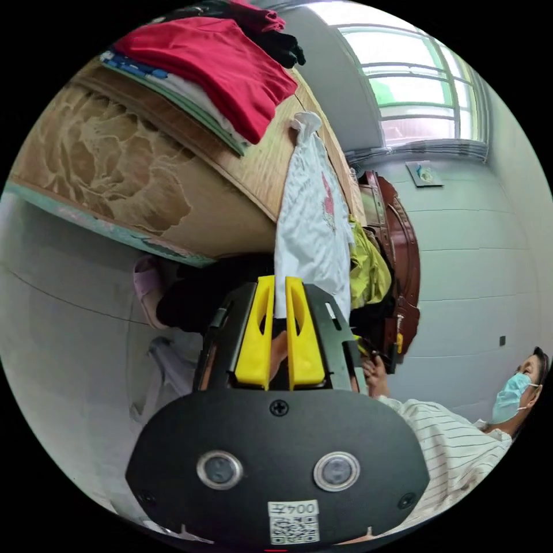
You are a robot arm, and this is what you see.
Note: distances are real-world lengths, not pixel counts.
the spot at (249, 224) distance from the spot at (341, 176) ... 133.4 centimetres
the spot at (249, 224) camera depth ... 29.2 centimetres
measured distance the spot at (397, 316) to the spot at (153, 159) ... 201.9 centimetres
